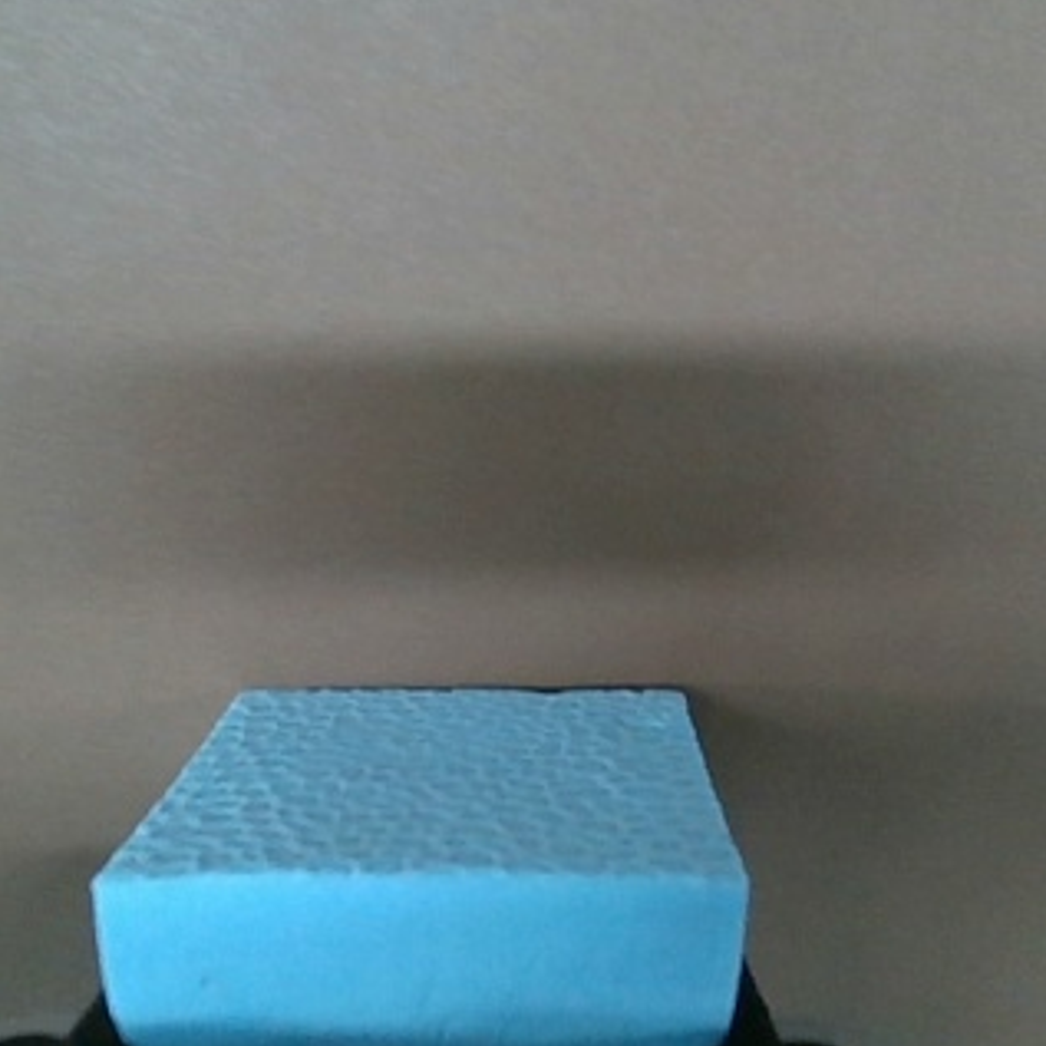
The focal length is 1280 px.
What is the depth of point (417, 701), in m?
0.161
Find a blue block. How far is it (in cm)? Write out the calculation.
Location: (427, 932)
Endpoints: (103, 966), (737, 966)
Span in the image = 737 - 103 = 634 px
Physical span ≈ 5.6 cm
Depth = focal length * physical span / span in the image = 1280 * 5.6 / 634 = 11.3 cm
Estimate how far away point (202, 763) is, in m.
0.139
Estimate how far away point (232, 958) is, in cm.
11.2
